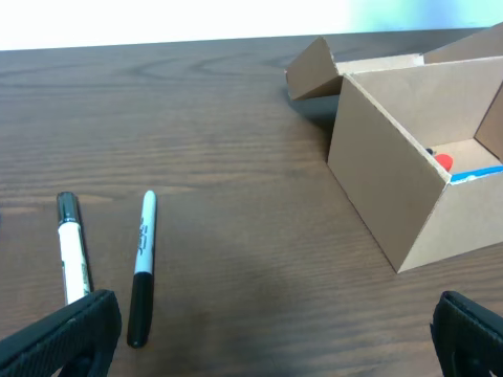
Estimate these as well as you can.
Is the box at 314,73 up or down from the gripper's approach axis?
up

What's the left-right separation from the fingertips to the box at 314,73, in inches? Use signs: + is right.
1.6

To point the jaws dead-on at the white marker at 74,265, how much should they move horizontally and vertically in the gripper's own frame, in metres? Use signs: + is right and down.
[-0.140, 0.081]

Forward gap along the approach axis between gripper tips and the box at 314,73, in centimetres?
27.0

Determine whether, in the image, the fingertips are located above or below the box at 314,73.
below

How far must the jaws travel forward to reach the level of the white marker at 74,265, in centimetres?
12.0

